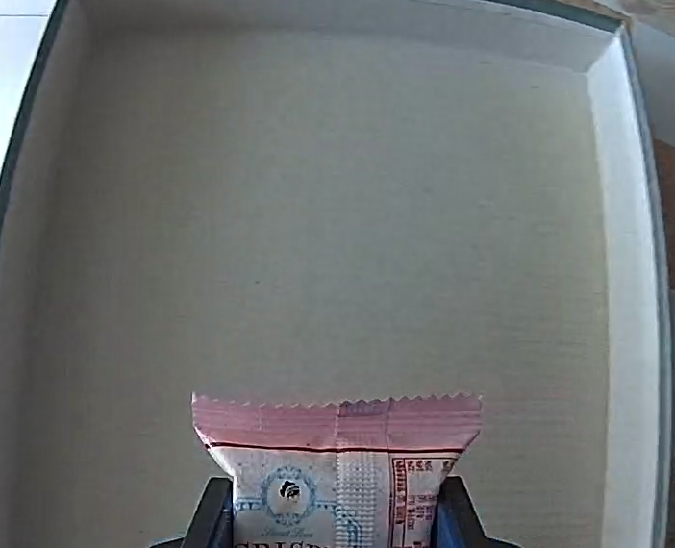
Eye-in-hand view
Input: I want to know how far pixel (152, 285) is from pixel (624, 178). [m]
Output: ~0.17 m.
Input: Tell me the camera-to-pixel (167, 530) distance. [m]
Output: ~0.16 m.
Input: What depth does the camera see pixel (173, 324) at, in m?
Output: ~0.18 m.
